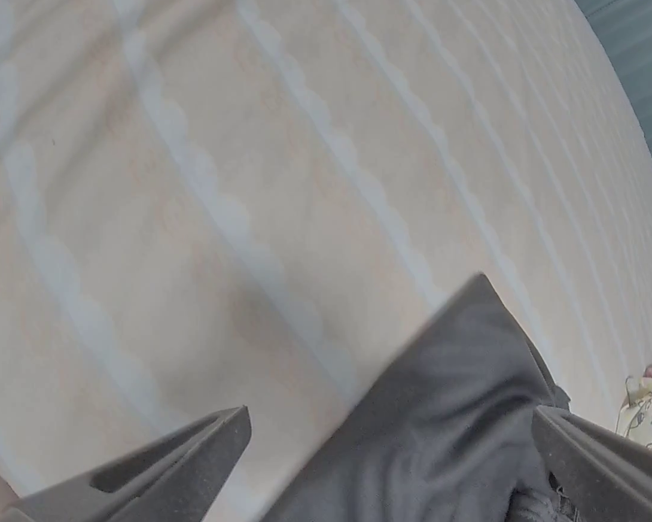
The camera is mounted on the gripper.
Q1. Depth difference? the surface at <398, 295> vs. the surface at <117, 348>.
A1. The gap is 58 millimetres.

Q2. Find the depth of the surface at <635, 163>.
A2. The depth is 495 millimetres.

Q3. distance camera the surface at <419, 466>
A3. 150 millimetres from the camera.

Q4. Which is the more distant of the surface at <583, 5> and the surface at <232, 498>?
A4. The more distant is the surface at <583, 5>.

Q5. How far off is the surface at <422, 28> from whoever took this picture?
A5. 224 millimetres or so.

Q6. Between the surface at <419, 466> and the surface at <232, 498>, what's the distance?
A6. 100 millimetres

